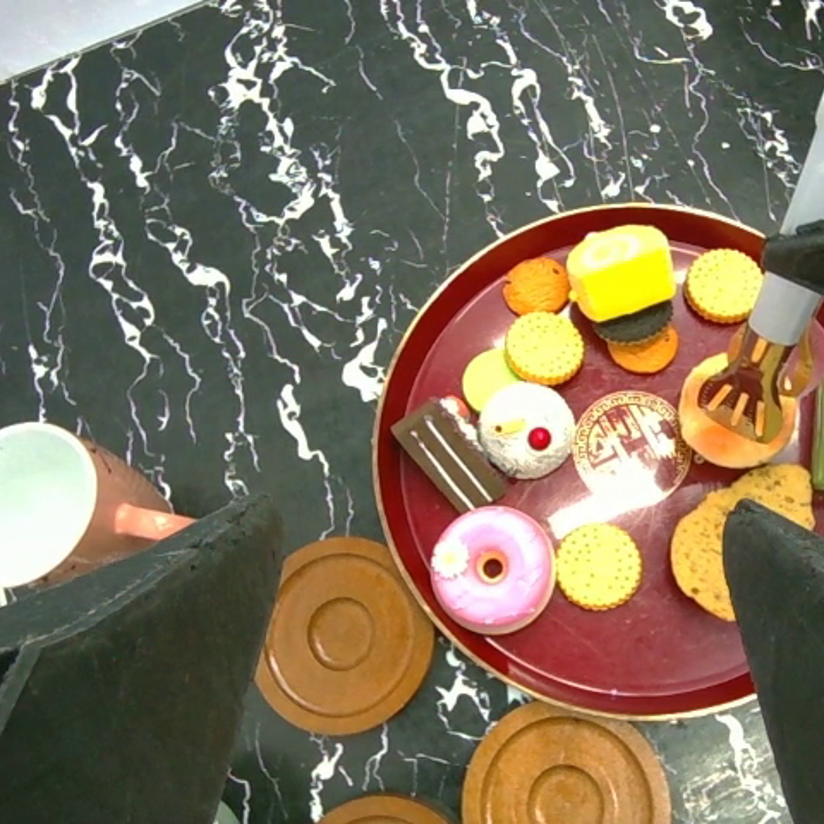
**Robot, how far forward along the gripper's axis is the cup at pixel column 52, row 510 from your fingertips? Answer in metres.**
In the pointing direction, the distance still to close between the jaws and the cup at pixel column 52, row 510 is 0.117 m.

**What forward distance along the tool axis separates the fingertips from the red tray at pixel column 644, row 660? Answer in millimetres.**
Depth-wise, along the approach, the red tray at pixel column 644, row 660 lies in front of the fingers by 78 mm.

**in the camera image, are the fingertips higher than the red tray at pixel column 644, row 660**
Yes.

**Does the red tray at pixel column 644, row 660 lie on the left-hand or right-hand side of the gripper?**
From the hand's current position, the red tray at pixel column 644, row 660 is to the right.

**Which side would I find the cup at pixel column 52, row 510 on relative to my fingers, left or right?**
Compared with the jaws, the cup at pixel column 52, row 510 is off to the left.

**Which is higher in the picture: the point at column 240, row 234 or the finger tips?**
The point at column 240, row 234 is higher in the picture.

